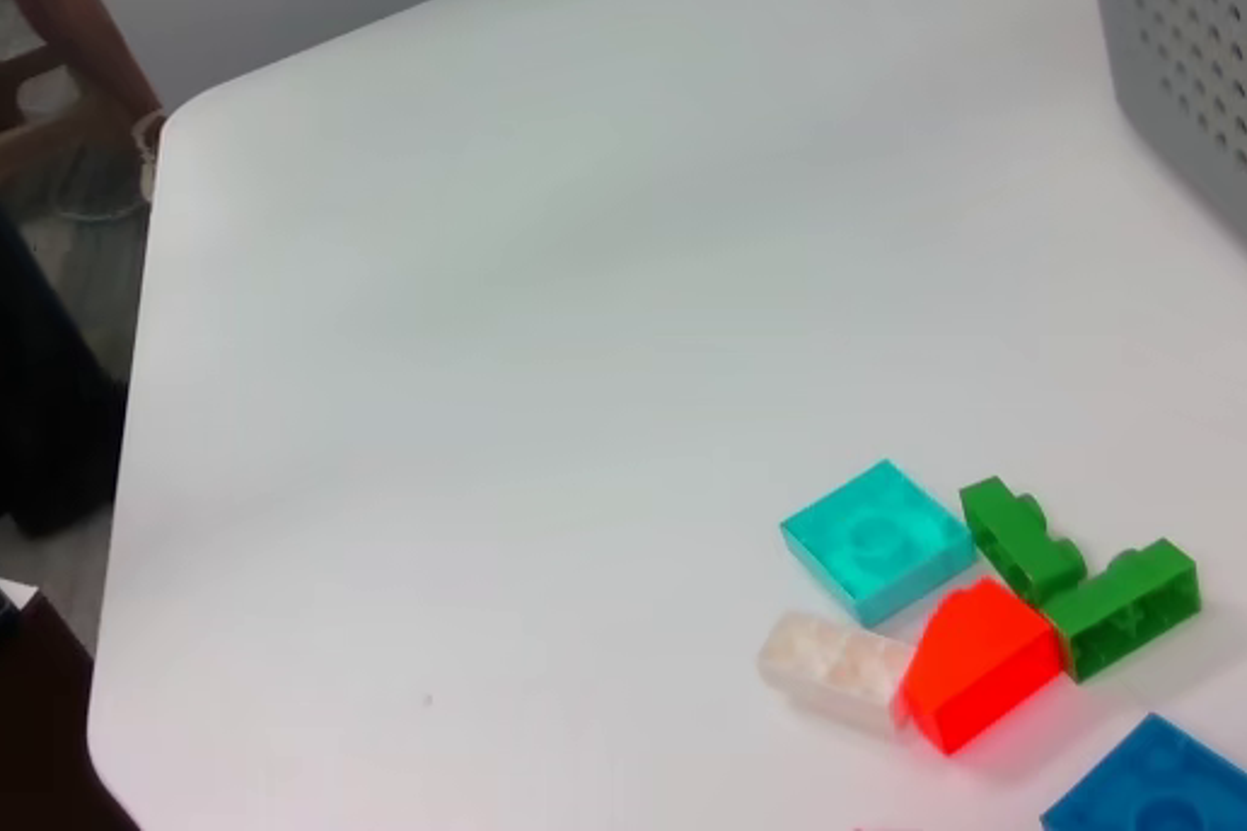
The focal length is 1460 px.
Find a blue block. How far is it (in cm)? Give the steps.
Position in the image: (876, 539)
Edge pixels: (819, 581), (937, 505)
Apparent span = sqrt((937 - 819)^2 + (581 - 505)^2) = 140 px
Actual span ≈ 3.2 cm
Distance from the camera = focal length * actual span / apparent span = 1460 * 3.2 / 140 = 33.4 cm
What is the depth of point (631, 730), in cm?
33.2
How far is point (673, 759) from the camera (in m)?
0.322
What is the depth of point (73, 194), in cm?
234.1
